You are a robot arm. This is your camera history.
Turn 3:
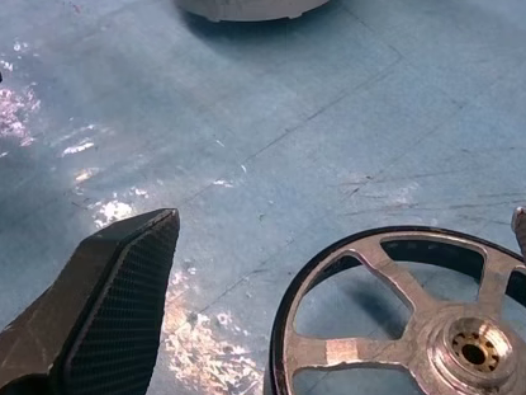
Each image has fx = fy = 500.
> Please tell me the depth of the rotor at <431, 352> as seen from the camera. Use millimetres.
113 mm.
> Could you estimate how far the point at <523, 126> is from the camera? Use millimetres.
177 mm.
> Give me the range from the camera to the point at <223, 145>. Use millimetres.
186 mm.
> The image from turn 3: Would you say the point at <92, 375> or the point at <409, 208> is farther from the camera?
The point at <409, 208>.
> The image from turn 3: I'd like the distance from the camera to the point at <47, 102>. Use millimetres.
209 mm.
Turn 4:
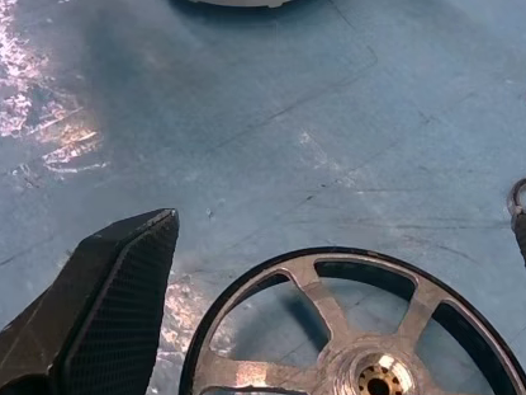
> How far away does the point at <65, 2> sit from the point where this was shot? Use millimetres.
231 mm.
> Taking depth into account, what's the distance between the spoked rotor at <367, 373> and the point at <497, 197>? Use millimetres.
89 mm.
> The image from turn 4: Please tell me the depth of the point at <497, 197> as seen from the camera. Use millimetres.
173 mm.
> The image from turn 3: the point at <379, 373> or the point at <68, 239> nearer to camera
The point at <379, 373>.
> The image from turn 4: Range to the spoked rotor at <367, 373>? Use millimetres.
119 mm.
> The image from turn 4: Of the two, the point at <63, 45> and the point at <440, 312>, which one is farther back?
The point at <63, 45>.
